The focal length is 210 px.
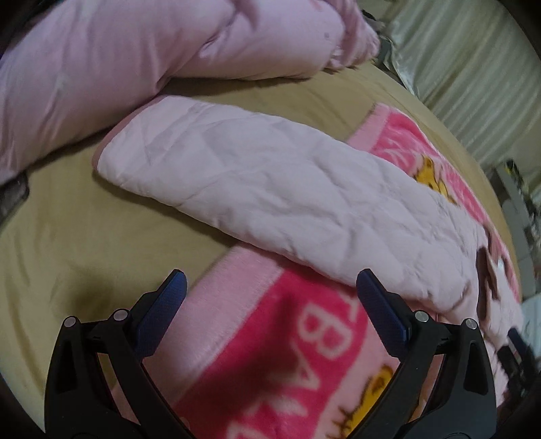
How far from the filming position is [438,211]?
0.209 m

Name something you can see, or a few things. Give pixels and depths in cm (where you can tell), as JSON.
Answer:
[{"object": "tan bed sheet", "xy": [61, 236]}, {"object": "blanket", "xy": [271, 355], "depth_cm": 11.7}]

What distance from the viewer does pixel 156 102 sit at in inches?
7.31

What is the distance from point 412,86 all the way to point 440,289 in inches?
96.32

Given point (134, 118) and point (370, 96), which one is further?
point (370, 96)

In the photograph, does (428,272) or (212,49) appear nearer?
(428,272)

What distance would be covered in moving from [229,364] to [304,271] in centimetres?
9.0

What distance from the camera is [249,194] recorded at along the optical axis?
0.152 metres

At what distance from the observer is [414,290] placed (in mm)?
148

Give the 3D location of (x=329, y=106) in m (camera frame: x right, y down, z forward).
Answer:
(0.114, -0.210, 0.348)

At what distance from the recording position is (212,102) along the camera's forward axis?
254mm

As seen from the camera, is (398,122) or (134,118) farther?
(398,122)

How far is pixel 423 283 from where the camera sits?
5.97 inches

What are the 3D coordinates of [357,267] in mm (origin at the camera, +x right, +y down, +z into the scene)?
(68, 40, 148)

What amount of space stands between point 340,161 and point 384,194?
59mm

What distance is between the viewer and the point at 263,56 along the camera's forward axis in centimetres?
24.4

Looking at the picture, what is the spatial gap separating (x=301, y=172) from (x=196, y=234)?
9.8 cm

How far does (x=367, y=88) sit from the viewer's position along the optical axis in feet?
1.815
